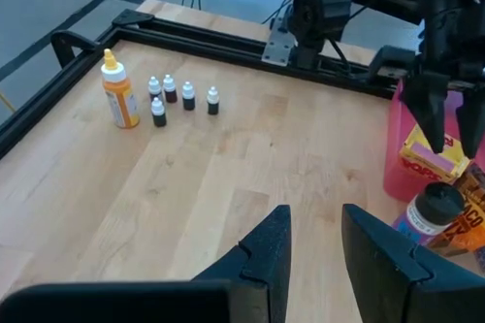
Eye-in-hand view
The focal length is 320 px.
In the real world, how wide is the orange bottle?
3.5 cm

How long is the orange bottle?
11.3 cm

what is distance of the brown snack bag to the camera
36.2 cm

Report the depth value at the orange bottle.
41.3 cm

